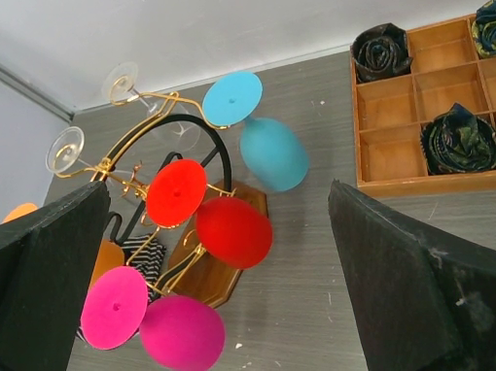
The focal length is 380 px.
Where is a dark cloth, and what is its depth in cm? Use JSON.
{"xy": [379, 52], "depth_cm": 60.6}
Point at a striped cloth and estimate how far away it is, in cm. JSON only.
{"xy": [148, 261], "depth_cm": 68.2}
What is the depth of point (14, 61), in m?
0.923
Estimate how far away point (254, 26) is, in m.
0.725
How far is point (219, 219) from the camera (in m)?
0.441
